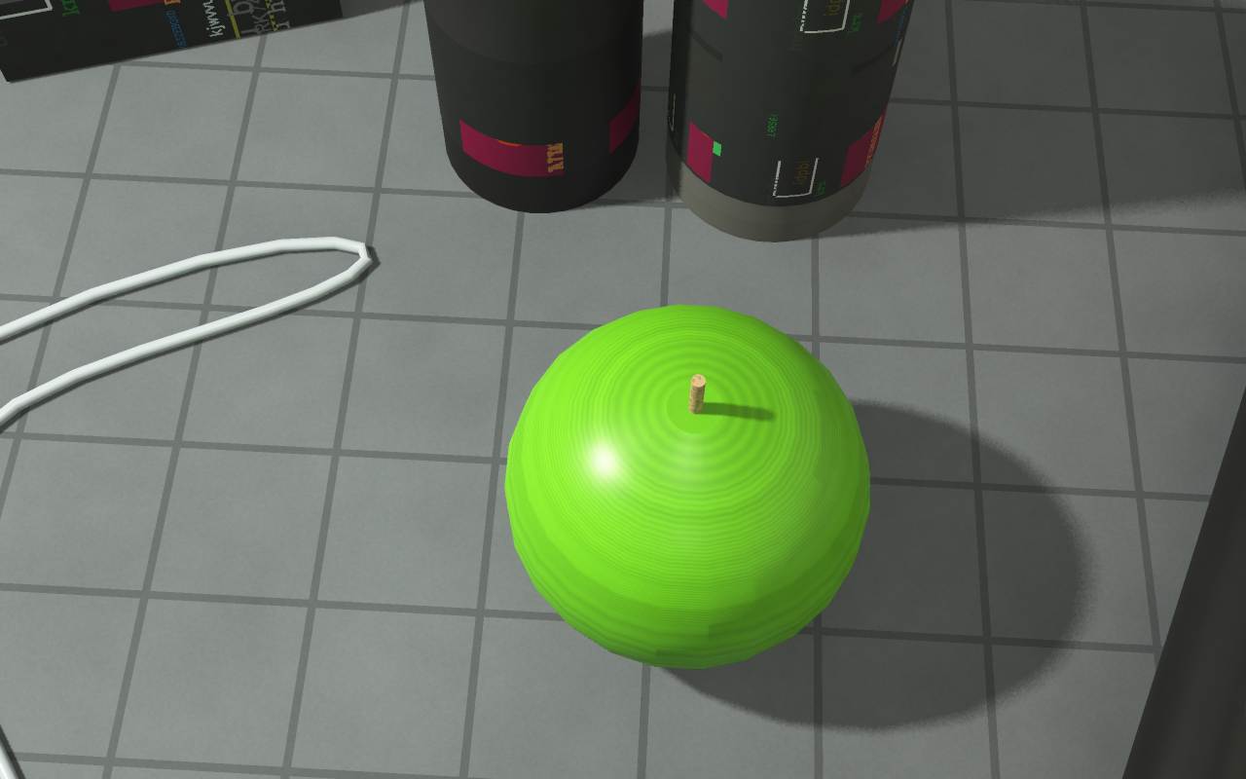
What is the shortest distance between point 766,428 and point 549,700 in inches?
3.21

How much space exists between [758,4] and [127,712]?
19.1cm

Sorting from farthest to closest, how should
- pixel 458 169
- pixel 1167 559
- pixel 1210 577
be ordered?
pixel 458 169
pixel 1167 559
pixel 1210 577

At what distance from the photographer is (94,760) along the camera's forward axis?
0.310 metres

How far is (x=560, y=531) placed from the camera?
0.914 feet

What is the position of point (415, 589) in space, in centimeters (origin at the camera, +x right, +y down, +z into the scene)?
(-4.4, 4.3, 32.8)

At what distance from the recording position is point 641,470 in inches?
10.68

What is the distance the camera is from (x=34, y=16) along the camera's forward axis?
14.72 inches

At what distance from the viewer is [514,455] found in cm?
29.3

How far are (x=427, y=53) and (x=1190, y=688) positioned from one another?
238 millimetres

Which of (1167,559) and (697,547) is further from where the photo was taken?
(1167,559)

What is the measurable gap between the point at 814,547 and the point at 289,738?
0.116 meters

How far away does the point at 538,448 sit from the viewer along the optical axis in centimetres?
28.4

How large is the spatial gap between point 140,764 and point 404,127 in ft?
0.544

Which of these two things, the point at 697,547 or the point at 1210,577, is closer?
the point at 697,547

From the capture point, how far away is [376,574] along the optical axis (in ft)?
1.081

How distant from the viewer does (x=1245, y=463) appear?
32.1cm

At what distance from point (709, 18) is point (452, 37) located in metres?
0.056

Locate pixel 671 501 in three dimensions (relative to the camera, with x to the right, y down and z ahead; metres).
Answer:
(0.008, 0.020, 0.270)

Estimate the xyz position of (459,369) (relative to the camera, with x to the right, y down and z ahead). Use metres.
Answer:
(-0.037, -0.005, 0.353)

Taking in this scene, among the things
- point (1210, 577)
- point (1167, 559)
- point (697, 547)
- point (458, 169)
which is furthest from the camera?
point (458, 169)

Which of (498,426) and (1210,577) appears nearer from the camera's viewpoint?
(1210,577)

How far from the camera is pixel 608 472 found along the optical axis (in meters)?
0.273
